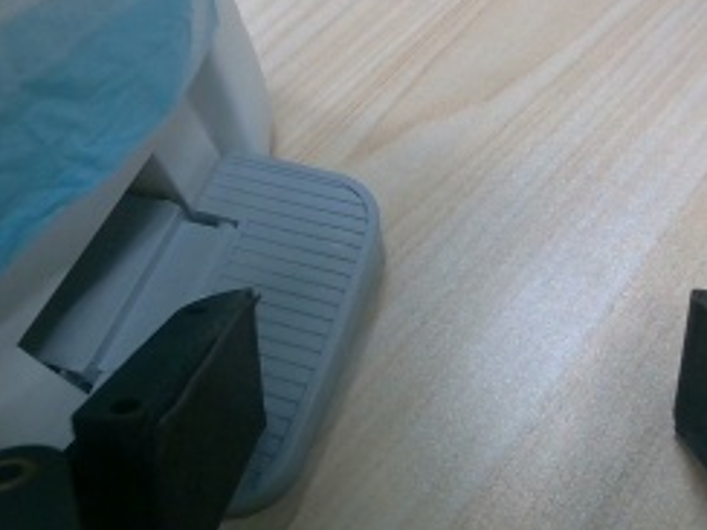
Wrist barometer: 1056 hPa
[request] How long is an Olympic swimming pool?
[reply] An Olympic swimming pool is 50 metres long.
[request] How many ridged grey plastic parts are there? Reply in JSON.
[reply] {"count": 1}
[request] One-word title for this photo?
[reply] Pedal
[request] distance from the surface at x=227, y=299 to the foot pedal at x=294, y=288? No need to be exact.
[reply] 3 centimetres
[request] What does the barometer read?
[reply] 1056 hPa
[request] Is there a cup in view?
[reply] No, there is no cup in view.
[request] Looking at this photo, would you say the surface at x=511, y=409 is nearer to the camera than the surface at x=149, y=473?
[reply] nope
